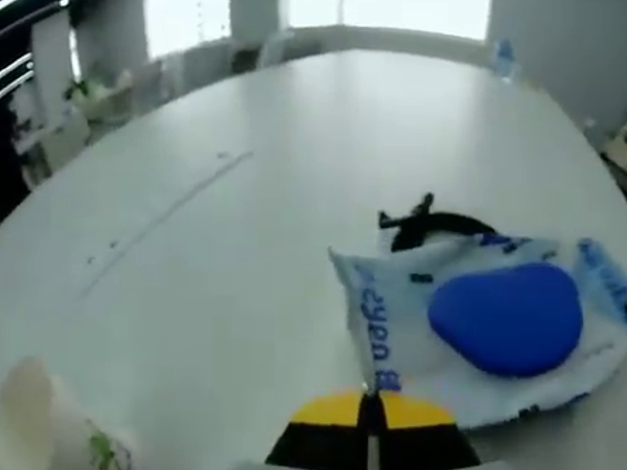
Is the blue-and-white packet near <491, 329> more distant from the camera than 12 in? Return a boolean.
False
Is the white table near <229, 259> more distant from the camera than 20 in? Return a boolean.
False
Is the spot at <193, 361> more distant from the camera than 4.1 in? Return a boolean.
True
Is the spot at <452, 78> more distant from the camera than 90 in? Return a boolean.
False
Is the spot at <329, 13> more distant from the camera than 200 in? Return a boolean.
False
